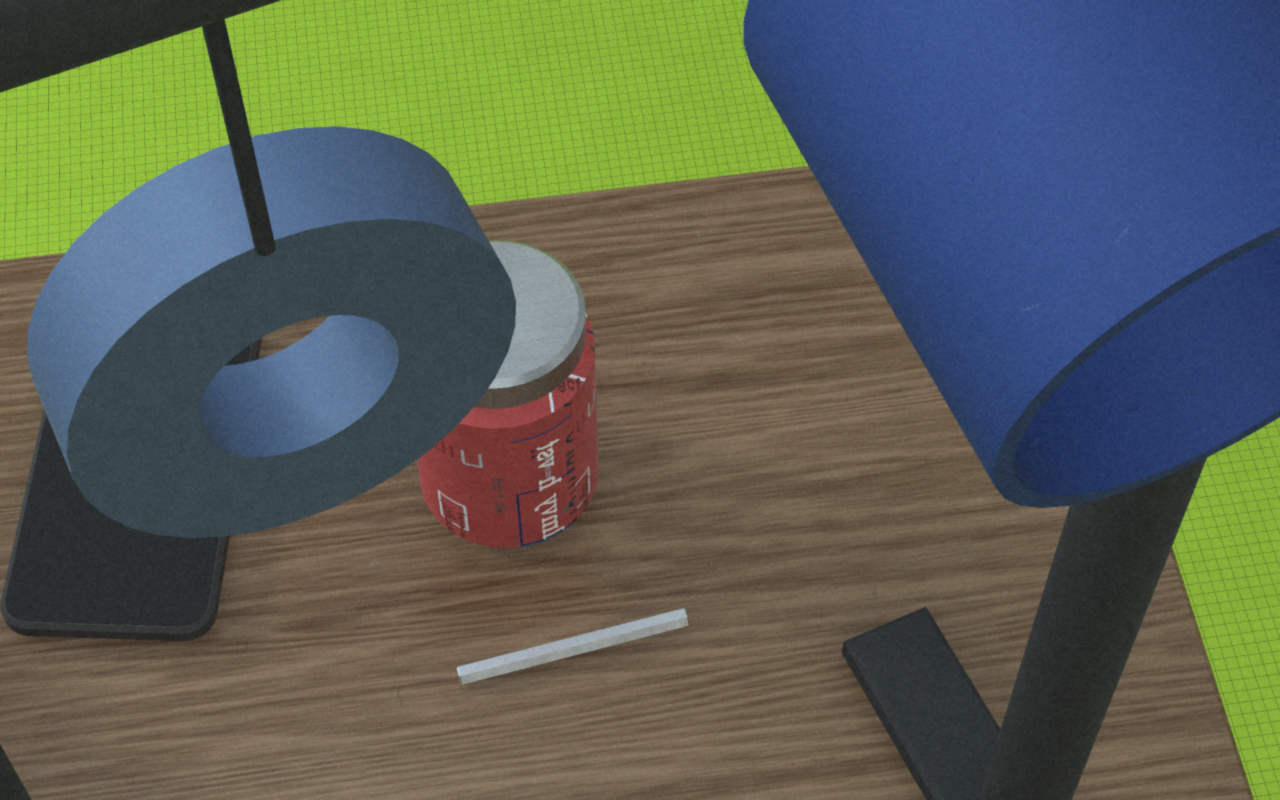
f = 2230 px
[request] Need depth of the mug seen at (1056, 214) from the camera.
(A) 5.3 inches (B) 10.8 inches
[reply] (B) 10.8 inches
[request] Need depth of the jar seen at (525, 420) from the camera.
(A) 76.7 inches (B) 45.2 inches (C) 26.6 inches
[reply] (C) 26.6 inches
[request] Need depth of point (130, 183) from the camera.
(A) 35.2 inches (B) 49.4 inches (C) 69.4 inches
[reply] (C) 69.4 inches
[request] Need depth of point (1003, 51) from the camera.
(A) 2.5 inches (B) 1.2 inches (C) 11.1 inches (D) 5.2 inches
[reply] (C) 11.1 inches
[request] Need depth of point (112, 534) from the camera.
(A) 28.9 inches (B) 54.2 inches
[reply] (A) 28.9 inches
